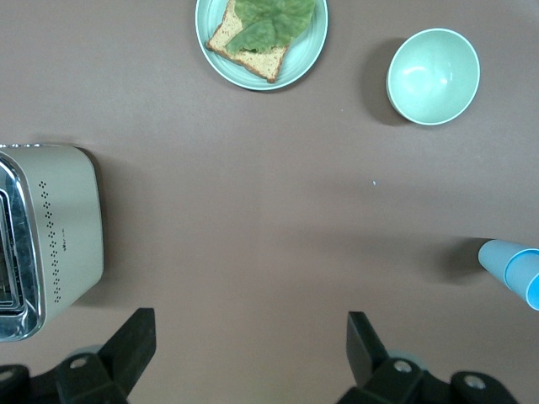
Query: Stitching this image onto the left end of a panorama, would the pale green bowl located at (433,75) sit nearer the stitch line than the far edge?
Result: Yes
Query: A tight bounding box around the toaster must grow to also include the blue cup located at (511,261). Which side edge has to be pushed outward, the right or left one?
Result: Right
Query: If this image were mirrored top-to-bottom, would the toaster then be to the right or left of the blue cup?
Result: Left
